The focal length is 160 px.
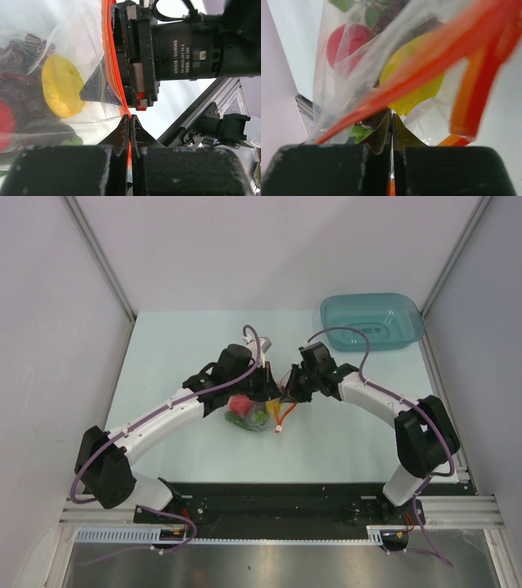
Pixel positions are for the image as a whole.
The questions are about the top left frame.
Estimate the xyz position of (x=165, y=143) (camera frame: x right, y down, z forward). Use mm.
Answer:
(96, 131, 440)

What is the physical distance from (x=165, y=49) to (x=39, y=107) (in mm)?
215

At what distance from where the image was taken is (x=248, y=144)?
362 millimetres

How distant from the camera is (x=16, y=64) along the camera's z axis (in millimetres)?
244

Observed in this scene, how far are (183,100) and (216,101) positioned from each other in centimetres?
17.4

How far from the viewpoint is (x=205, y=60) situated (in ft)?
0.461

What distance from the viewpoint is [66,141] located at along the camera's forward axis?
275 mm

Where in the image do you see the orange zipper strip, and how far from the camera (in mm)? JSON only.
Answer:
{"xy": [107, 49], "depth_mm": 150}

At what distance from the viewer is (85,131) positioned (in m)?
0.305

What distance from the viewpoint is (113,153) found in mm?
39

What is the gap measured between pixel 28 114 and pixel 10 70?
0.234ft

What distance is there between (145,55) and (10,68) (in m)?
0.220

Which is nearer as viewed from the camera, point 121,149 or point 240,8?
point 121,149

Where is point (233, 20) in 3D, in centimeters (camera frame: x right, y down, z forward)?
(8.1, -6.0, 12.5)

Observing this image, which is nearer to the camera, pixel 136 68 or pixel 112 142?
pixel 112 142

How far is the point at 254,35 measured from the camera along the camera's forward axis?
0.120 metres

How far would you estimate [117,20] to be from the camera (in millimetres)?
144

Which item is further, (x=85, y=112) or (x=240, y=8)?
(x=85, y=112)
